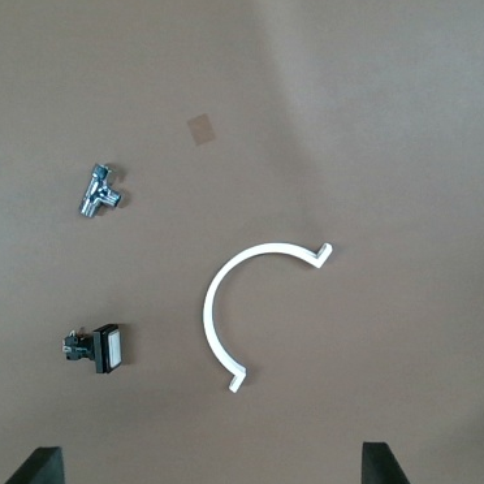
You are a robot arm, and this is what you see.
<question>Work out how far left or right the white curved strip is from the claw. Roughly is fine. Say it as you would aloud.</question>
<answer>right: three inches</answer>
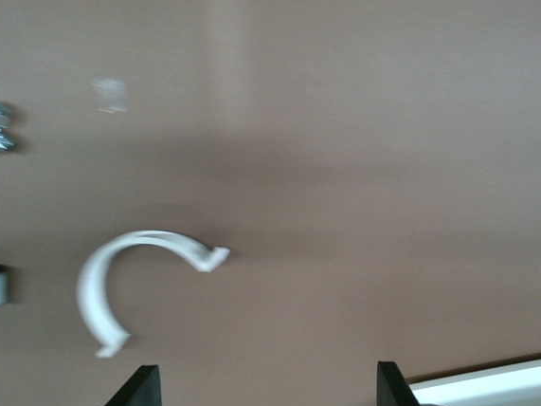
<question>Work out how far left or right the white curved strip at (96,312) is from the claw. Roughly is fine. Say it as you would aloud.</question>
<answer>left: nine inches</answer>
